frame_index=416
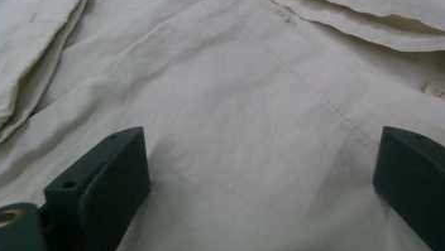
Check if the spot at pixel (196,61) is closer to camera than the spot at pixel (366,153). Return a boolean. false
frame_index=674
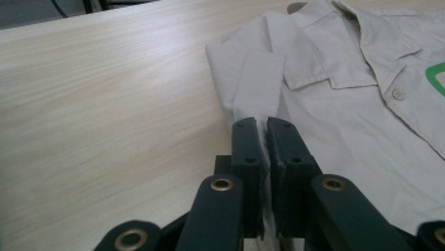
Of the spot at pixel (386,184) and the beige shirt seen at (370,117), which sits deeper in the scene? the beige shirt seen at (370,117)
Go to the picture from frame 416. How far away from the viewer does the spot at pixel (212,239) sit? 80 mm
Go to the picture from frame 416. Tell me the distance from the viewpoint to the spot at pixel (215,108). 107 mm
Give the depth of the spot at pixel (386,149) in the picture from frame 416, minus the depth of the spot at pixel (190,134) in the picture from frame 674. -121 mm
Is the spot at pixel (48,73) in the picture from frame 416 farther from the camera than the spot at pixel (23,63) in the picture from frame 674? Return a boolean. false
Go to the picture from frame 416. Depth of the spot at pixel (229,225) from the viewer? 82 mm
